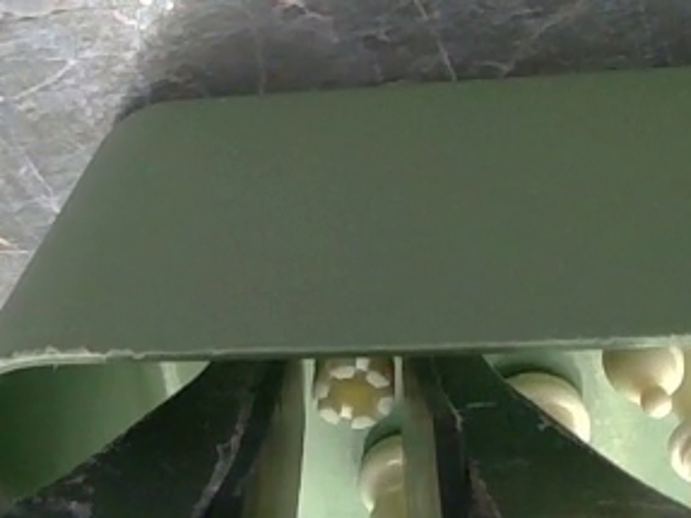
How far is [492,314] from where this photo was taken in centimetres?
9.3

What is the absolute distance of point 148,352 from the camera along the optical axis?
3.69 inches

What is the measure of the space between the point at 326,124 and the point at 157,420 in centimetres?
4.9

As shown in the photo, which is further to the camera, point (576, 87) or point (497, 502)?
point (576, 87)

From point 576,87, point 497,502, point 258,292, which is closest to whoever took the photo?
point 497,502

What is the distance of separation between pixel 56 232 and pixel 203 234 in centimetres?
1.9

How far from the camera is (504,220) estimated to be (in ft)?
0.349

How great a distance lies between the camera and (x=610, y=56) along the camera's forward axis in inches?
5.48

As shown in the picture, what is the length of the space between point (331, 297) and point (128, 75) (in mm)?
62

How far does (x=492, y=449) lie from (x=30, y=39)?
90 mm

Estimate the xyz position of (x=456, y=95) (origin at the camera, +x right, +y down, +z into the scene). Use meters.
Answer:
(0.014, -0.021, 0.134)

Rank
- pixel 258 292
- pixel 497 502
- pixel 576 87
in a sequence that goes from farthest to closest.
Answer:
1. pixel 576 87
2. pixel 258 292
3. pixel 497 502

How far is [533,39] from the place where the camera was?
0.138m

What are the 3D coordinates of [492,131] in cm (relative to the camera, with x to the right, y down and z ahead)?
(1.8, -1.5, 12.4)

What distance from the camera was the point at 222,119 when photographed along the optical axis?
136mm

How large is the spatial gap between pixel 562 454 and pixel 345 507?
0.341ft

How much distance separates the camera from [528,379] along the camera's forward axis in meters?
0.166

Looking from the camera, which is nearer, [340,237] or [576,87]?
[340,237]

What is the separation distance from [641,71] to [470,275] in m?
0.052

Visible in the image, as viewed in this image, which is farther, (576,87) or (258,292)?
(576,87)

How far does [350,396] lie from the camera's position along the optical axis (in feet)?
0.484

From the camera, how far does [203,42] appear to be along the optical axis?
0.464 feet

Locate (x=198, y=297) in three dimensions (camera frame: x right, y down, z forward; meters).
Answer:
(-0.014, 0.004, 0.100)
